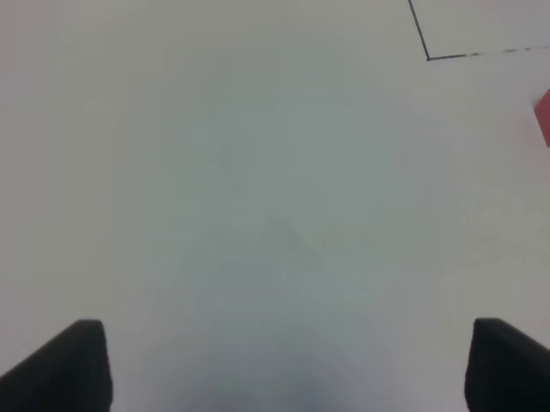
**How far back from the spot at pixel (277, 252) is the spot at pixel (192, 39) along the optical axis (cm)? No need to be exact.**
The spot at pixel (192, 39) sits deeper in the scene than the spot at pixel (277, 252), by 9 centimetres.

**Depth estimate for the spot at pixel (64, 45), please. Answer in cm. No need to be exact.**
The spot at pixel (64, 45) appears at a camera distance of 50 centimetres.

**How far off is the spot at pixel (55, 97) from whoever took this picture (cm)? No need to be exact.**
The camera's distance to the spot at pixel (55, 97) comes out to 48 centimetres.

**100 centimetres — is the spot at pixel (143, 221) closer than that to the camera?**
Yes

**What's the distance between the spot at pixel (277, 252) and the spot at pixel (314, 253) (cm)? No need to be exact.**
The vector from the spot at pixel (277, 252) to the spot at pixel (314, 253) has a length of 3 centimetres.

